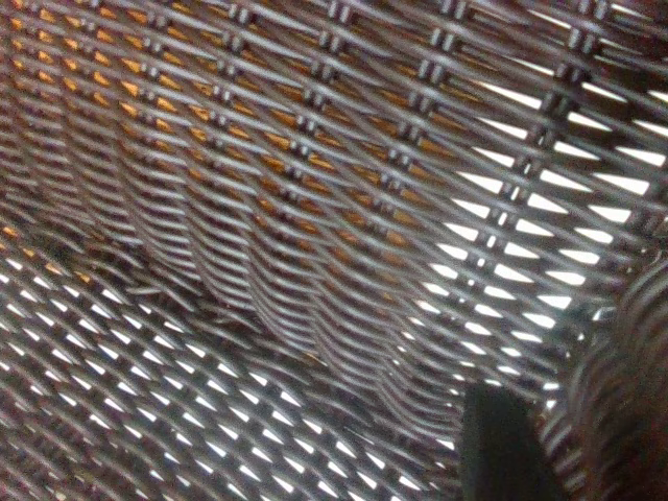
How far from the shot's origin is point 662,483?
11.6 centimetres

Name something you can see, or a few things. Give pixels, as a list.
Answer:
- weave (312, 261)
